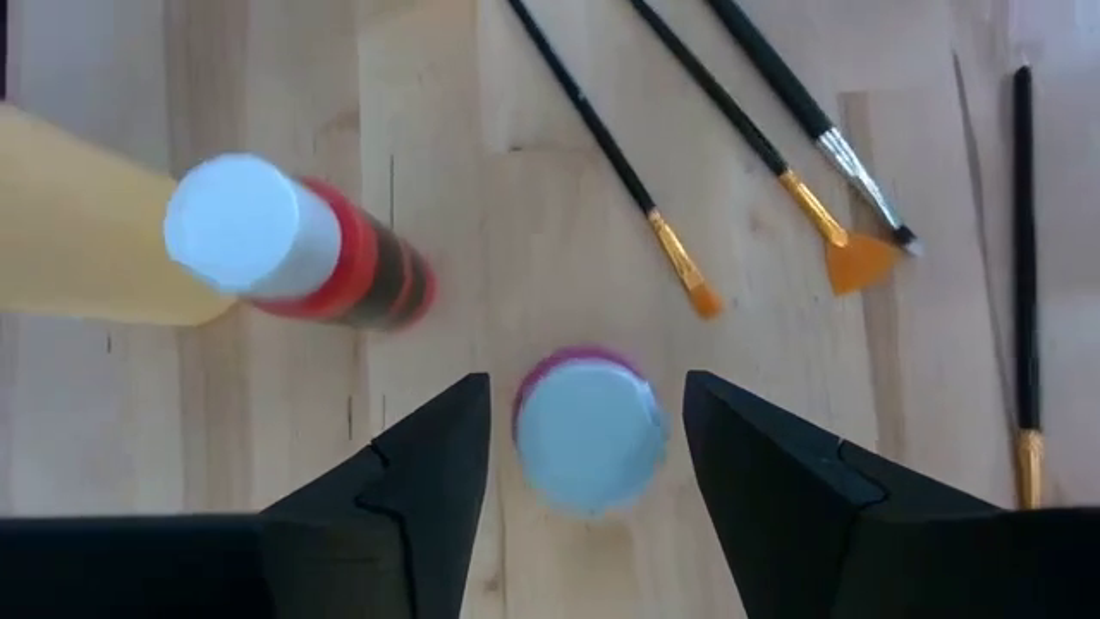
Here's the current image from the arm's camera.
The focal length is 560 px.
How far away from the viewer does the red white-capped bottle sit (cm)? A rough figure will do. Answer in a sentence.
That's 11 centimetres.
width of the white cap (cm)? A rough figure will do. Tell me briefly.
The white cap: about 3 centimetres.
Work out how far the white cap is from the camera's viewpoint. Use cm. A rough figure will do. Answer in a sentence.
That's 10 centimetres.
